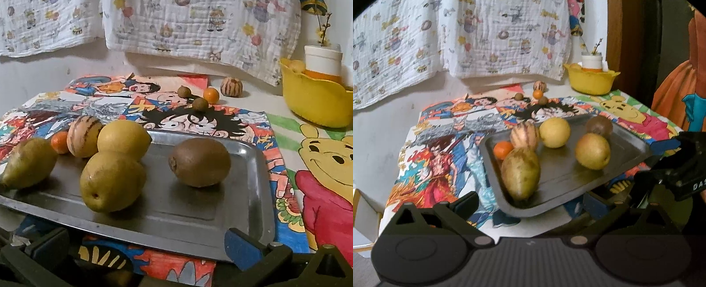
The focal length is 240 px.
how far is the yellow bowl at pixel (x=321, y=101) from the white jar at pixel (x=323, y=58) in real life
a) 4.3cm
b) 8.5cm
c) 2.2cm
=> b)
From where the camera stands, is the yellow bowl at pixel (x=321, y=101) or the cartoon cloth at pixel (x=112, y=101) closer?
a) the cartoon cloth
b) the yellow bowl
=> b)
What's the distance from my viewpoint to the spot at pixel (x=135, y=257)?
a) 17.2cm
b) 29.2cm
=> a)
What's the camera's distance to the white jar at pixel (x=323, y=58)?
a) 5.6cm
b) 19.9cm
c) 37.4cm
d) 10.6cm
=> c)
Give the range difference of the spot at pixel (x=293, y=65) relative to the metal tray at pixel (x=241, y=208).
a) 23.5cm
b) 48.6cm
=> a)
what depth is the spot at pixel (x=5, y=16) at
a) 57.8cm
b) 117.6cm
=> a)
